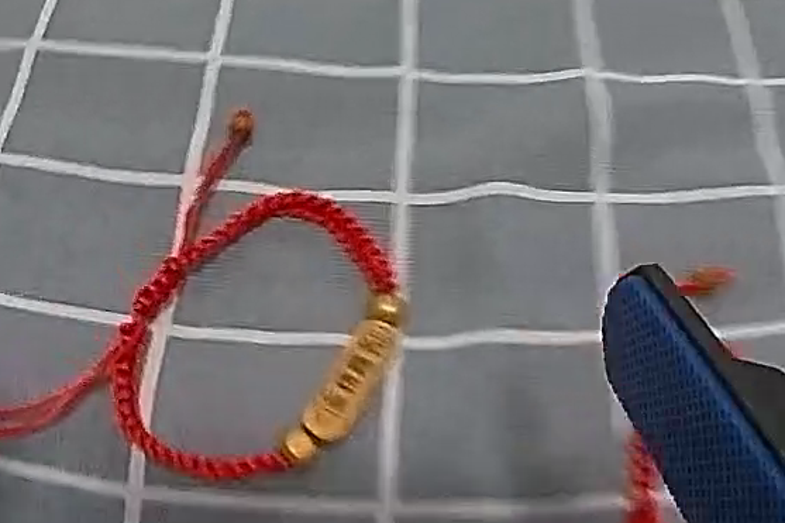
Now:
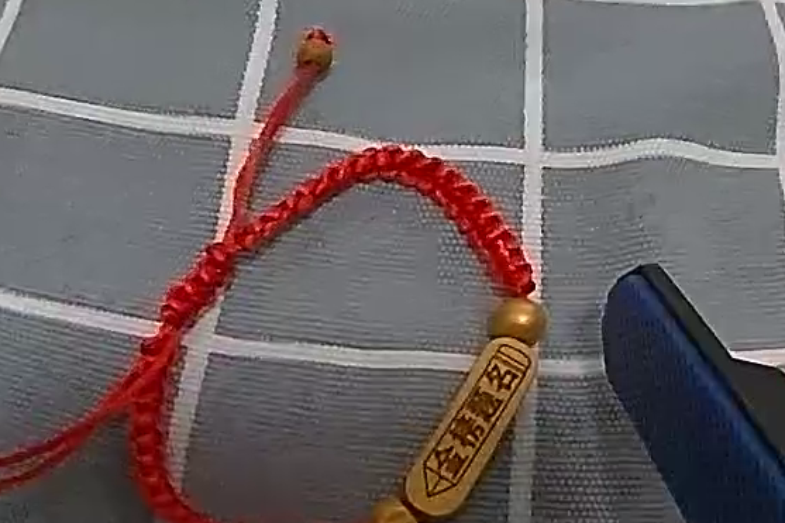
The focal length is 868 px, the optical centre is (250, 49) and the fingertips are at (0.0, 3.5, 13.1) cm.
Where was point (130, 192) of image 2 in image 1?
[109, 226]
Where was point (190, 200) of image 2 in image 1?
[153, 231]
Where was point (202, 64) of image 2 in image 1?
[160, 135]
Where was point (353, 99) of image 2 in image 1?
[269, 158]
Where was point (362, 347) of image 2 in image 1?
[275, 330]
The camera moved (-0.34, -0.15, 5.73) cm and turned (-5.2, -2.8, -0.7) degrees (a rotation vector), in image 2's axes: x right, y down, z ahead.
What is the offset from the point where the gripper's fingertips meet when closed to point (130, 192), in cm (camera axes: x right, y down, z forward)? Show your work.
Same point in image 1: (109, 226)
Lens distortion: small
With the camera's turn undone = (109, 226) rotated by (5.2, 2.8, 0.7) degrees = (152, 143)
Parallax in y = 143 − 192 = -49 px
Pixels from centre = 143 − 49 = 94 px
Depth = (focal length × move down − pixels from centre × move ahead) / parallax = (868 × (-0.15) − 94 × 5.73) / (-49) = (-130.2 − 538.62) / (-49) = -668.82 / (-49) = 13.6 cm
Right of the camera = (x − centre x) × depth / focal length = (130 − 250) × 13.6 / 868 = -1.9 cm
Down from the camera = (y − centre y) × depth / focal length = (192 − 49) × 13.6 / 868 = 2.2 cm
Offset = (right, down, depth) − fingertips = (-1.9, 2.2, 13.6) − (0.0, 3.5, 13.1) = (-1.9, -1.3, 0.5) cm
Would closing now pinch that exact spot? maybe
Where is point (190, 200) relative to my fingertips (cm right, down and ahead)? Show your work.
Same point in image 1: (153, 231)
Lens distortion: small
With the camera's turn undone = (153, 231) rotated by (5.2, 2.8, 0.7) degrees = (195, 149)
Parallax in y = 149 − 200 = -51 px
Pixels from centre = 149 − 49 = 100 px
Depth = (focal length × move down − pixels from centre × move ahead) / parallax = (868 × (-0.15) − 100 × 5.73) / (-51) = (-130.2 − 573) / (-51) = -703.2 / (-51) = 13.8 cm
Right of the camera = (x − centre x) × depth / focal length = (190 − 250) × 13.8 / 868 = -1.0 cm
Down from the camera = (y − centre y) × depth / focal length = (200 − 49) × 13.8 / 868 = 2.4 cm
Offset = (right, down, depth) − fingertips = (-1.0, 2.4, 13.8) − (0.0, 3.5, 13.1) = (-1.0, -1.1, 0.7) cm
Would closing now pinch that exact spot? maybe
